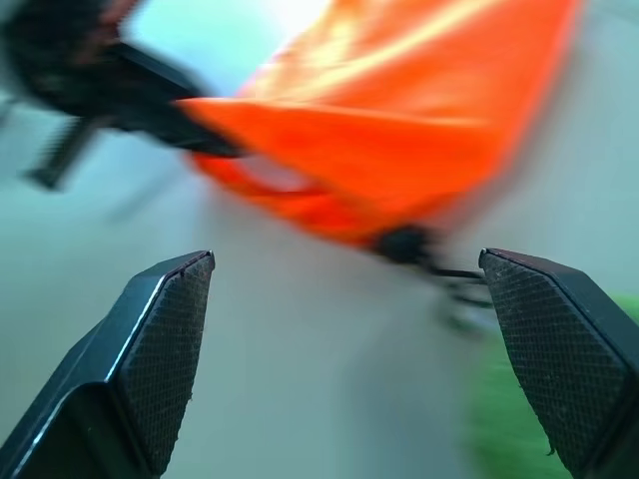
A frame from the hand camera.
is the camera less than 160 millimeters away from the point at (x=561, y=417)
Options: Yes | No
Yes
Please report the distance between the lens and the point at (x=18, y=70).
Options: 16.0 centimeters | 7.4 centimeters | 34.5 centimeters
16.0 centimeters
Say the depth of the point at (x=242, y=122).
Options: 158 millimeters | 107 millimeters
158 millimeters
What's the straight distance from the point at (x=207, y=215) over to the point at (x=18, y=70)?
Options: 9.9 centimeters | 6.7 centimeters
9.9 centimeters
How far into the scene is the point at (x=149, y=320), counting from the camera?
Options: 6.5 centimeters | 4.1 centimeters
6.5 centimeters
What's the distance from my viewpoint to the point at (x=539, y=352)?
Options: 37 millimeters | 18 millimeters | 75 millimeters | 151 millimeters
75 millimeters
